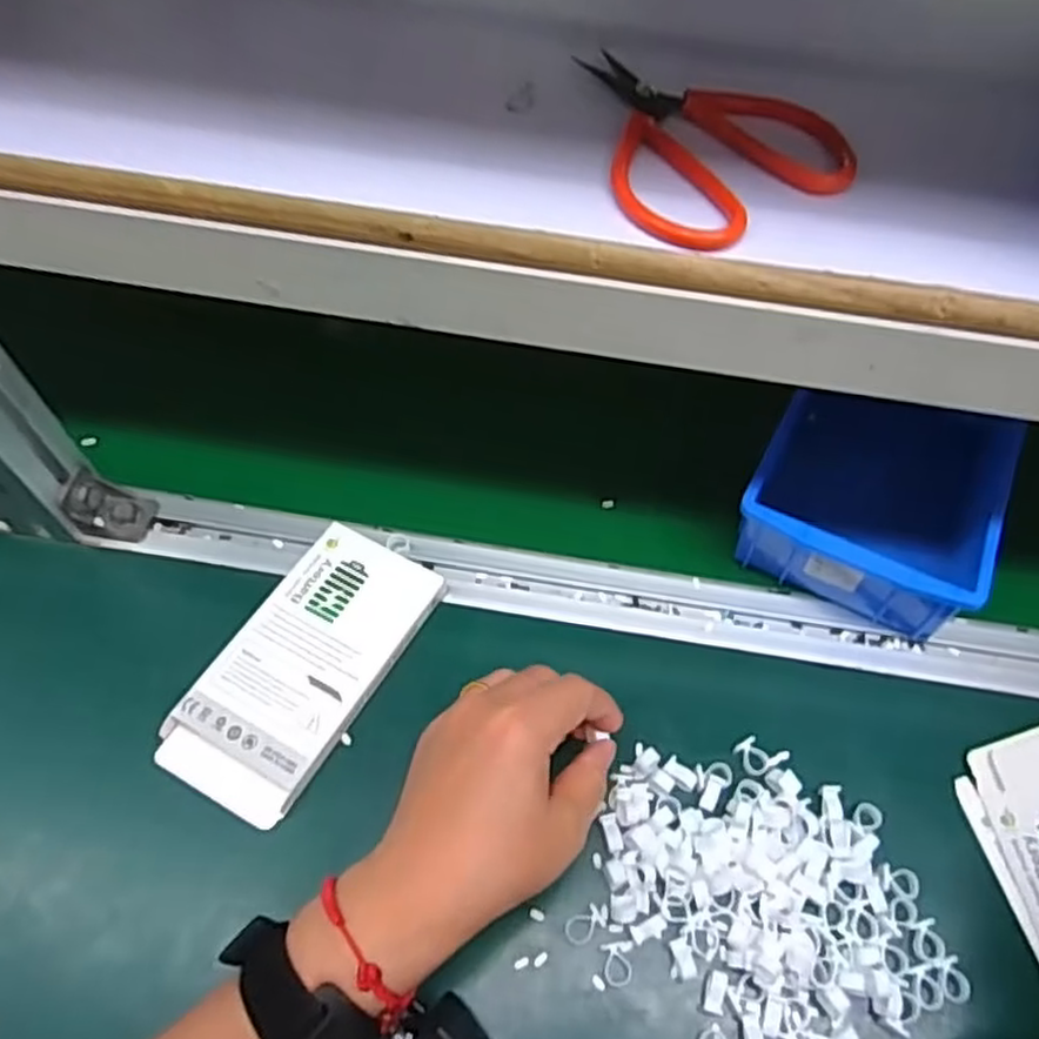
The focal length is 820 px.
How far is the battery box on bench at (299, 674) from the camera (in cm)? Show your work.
Opposite edges: (387, 547), (204, 796)
Actual size across the view ≈ 16.5 cm
Size in the image = √((387 − 204)² + (796 − 547)²) = 309 px
Depth = focal length × actual size / size in the image = 820 × 16.5 / 309 = 43.8 cm
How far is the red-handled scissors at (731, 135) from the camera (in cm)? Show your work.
Opposite edges: (574, 63), (847, 139)
Actual size across the view ≈ 11.5 cm
Size in the image = √((847 − 574)² + (139 − 63)²) = 283 px
Depth = focal length × actual size / size in the image = 820 × 11.5 / 283 = 33.3 cm
